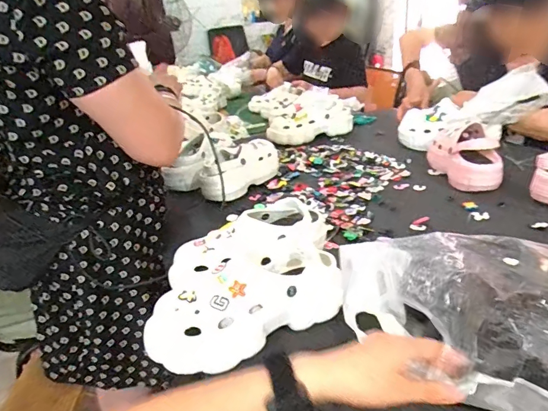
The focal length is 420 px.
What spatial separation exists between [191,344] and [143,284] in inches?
11.75

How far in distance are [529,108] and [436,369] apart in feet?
2.960

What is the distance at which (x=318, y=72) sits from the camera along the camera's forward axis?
211.4 cm

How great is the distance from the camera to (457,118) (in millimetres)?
1098

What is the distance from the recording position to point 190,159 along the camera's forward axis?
104.0cm

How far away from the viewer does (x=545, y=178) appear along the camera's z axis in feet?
2.635

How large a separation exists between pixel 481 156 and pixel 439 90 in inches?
19.98

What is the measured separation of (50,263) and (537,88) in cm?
115.7

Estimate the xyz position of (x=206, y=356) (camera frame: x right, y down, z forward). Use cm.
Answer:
(-8.2, 18.4, 51.2)

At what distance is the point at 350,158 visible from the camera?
43.92 inches

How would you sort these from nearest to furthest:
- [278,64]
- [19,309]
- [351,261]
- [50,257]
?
[351,261], [50,257], [19,309], [278,64]

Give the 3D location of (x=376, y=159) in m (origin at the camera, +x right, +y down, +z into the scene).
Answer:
(0.267, -0.121, 1.092)

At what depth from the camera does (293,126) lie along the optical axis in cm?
128.4

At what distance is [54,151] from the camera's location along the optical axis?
68.2 cm

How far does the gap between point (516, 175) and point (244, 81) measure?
6.482 ft

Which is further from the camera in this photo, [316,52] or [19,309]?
[316,52]

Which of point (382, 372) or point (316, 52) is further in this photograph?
point (316, 52)

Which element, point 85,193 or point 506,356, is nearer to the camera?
point 506,356

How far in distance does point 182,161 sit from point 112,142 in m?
0.348

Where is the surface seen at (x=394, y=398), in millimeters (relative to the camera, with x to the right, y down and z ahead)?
(106, 170, 368)

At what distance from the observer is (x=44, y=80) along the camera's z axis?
0.613m

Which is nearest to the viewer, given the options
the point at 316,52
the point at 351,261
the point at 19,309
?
the point at 351,261

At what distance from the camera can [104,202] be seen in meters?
0.711
